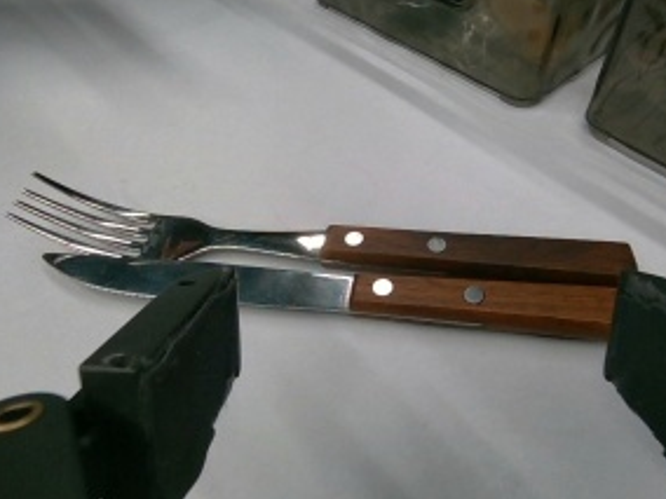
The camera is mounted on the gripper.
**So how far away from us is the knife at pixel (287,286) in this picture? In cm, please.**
16.1 cm

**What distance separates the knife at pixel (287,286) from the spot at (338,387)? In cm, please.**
3.6 cm

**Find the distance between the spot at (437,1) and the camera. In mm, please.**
215 mm

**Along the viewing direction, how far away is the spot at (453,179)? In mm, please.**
189 mm

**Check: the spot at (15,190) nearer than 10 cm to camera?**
no

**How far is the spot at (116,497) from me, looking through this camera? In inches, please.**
2.4 in

